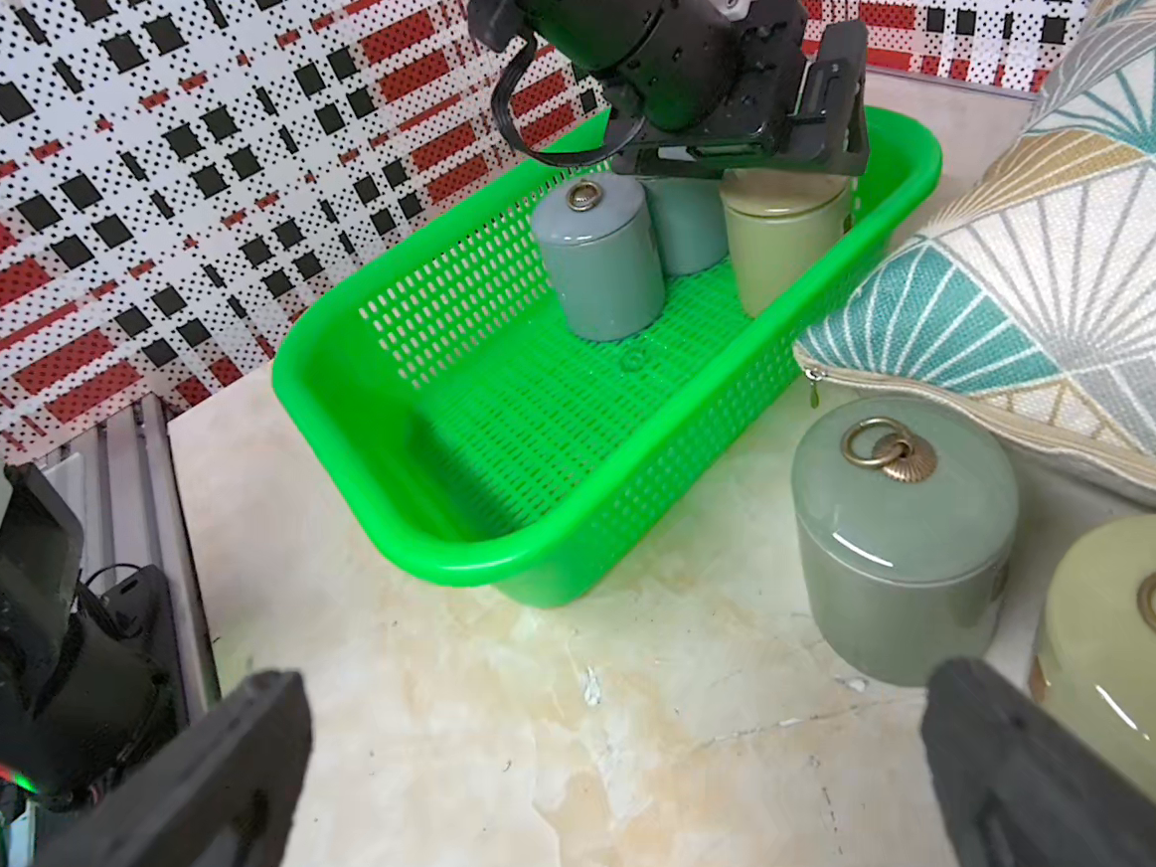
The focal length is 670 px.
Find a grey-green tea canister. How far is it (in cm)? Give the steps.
Position in the image: (593, 234)
Opposite edges: (546, 269), (654, 245)
Span in the image = √((654 − 546)² + (269 − 245)²) = 111 px
Physical span ≈ 7.2 cm
Distance from the camera = focal length × physical span ÷ span in the image = 670 × 7.2 ÷ 111 = 43.5 cm
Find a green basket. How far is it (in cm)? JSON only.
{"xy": [507, 444], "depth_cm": 43.4}
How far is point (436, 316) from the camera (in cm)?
47.3
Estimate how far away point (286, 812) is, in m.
0.094
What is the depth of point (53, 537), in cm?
29.6
